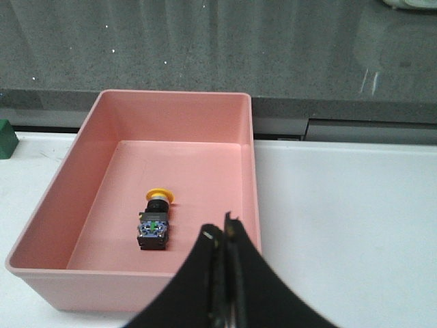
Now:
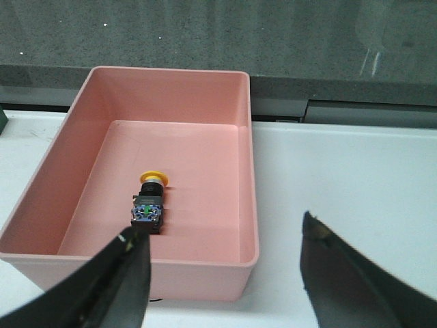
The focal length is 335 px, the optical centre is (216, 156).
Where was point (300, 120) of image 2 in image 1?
[301, 138]
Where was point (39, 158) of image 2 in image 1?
[49, 177]
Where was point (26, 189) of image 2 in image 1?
[37, 206]
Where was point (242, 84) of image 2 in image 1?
[244, 104]
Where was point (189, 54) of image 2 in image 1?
[193, 77]
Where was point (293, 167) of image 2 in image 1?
[295, 184]
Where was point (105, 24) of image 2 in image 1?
[113, 51]
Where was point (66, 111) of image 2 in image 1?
[76, 132]
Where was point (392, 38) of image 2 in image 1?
[388, 59]
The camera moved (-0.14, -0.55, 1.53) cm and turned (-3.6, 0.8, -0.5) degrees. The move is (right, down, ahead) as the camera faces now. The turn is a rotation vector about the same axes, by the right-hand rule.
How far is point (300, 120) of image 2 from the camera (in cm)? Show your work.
Match in image 1: (301, 138)
Lens distortion: small
With the camera's turn undone = (301, 138) rotated by (3.6, -0.8, 0.5) degrees = (297, 118)
Parallax in x = 297 - 300 = -3 px, too small to triangulate
Estimated depth ≈ 59.8 cm
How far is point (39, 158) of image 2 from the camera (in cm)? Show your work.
Match in image 1: (49, 177)
Lens distortion: small
With the camera's turn undone = (49, 177) rotated by (3.6, -0.8, 0.5) degrees = (43, 155)
Parallax in x = 43 - 39 = 4 px, too small to triangulate
Estimated depth ≈ 51.8 cm
